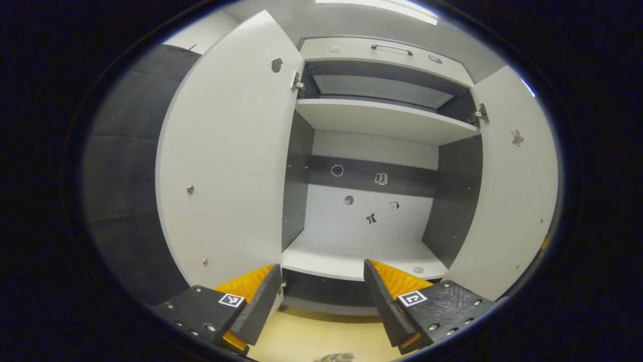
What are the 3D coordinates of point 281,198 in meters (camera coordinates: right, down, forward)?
(-0.089, 0.038, 0.352)

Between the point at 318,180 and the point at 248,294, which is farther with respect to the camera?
the point at 318,180

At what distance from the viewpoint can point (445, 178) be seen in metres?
0.453

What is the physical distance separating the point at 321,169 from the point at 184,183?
1.727ft

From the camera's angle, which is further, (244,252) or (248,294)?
(244,252)

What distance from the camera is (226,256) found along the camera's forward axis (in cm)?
18.2

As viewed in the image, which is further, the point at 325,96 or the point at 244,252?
the point at 325,96

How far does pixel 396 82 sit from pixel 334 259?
662 mm

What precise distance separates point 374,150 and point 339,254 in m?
0.441

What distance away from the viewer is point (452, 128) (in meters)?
0.298

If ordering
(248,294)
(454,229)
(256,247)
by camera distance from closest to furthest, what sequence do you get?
(248,294)
(256,247)
(454,229)

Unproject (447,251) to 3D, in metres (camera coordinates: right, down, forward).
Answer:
(0.392, 0.238, 0.339)

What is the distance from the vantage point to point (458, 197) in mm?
355

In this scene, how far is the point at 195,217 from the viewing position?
5.25 inches

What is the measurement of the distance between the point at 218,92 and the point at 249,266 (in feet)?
1.022

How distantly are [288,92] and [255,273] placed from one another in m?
0.356

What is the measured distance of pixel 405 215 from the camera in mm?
570

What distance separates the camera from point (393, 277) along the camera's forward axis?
95 mm

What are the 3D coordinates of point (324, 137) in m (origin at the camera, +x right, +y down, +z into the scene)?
(0.014, -0.207, 0.608)

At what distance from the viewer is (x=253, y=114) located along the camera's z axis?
20.3cm

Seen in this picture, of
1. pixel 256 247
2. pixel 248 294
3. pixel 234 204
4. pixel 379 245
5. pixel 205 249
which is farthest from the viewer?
pixel 379 245

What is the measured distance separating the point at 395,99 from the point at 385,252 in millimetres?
665

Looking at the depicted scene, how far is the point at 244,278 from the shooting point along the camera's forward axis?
9.5 cm
